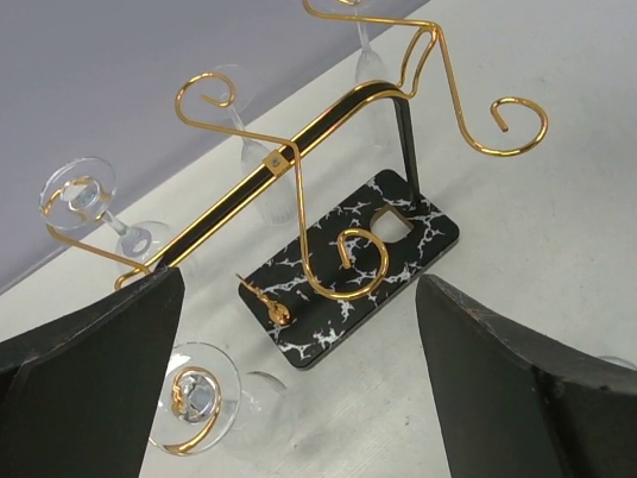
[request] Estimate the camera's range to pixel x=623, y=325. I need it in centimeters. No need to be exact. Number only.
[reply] 51
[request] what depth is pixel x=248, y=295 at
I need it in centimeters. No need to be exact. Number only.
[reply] 59
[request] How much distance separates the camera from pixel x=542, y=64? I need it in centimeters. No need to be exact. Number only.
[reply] 68
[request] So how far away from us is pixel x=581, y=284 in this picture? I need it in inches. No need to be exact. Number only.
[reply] 21
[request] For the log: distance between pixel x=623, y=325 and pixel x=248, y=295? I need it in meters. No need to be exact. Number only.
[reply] 0.43
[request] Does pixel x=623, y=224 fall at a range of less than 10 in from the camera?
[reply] Nope
